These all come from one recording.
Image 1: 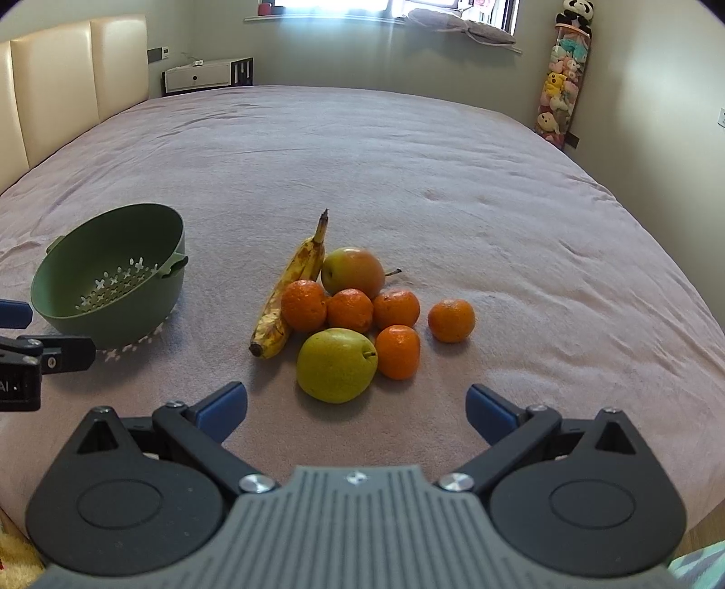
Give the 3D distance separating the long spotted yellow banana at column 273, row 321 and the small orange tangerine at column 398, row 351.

112 mm.

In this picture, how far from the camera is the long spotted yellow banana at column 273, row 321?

295 mm.

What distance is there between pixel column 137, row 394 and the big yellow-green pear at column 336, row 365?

191 mm.

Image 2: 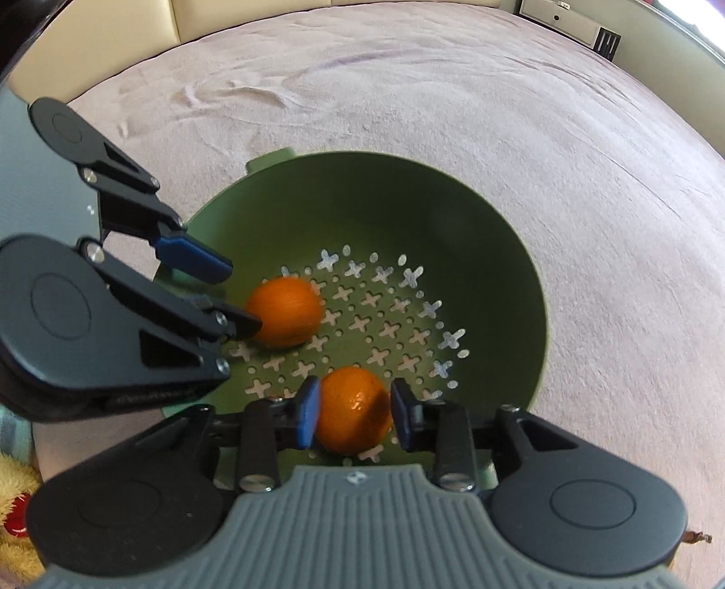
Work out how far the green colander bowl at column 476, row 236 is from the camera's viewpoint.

190 mm.

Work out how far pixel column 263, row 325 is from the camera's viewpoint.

191 mm.

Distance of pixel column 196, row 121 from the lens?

358 mm.

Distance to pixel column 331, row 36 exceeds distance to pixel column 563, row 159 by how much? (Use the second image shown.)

196 mm.

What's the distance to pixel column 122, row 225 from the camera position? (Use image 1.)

348 mm.

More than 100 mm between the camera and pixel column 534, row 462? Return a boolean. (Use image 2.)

False

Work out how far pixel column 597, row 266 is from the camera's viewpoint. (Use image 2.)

263 mm.

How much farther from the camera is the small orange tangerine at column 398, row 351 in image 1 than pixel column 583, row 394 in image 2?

82 mm.

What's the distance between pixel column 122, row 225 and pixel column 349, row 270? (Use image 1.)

298 mm.

